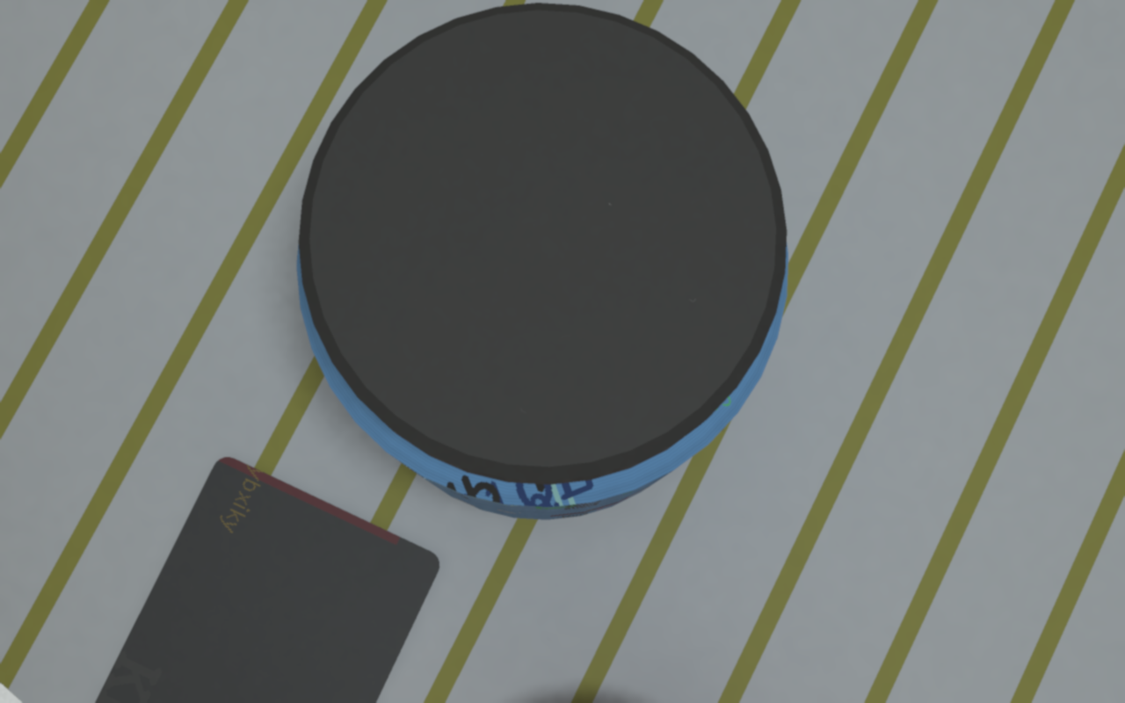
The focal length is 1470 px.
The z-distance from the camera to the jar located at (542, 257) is 8.8 in.
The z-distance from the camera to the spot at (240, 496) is 12.5 in.
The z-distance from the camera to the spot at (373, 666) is 12.3 in.
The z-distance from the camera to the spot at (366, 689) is 12.3 in.
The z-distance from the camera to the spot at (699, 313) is 8.7 in.
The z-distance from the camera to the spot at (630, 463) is 8.7 in.
